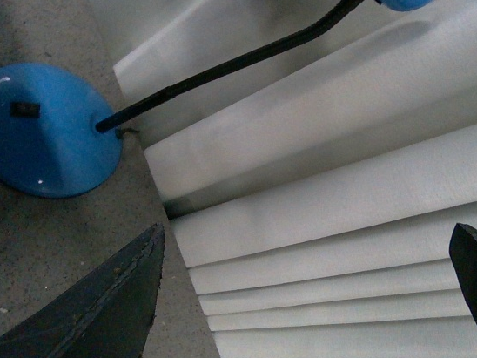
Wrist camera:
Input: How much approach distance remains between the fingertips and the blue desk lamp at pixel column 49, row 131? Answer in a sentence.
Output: The fingertips would come level with the blue desk lamp at pixel column 49, row 131 after a forward move of 21.6 centimetres.
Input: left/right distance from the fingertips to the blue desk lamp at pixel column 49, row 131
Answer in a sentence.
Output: To line the gripper up with the blue desk lamp at pixel column 49, row 131, it needs to move 22.2 centimetres to the left.
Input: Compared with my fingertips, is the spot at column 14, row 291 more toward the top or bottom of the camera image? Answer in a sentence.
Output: The spot at column 14, row 291 is closer to the bottom edge than the fingertips.
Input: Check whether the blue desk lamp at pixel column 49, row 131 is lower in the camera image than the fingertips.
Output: No.
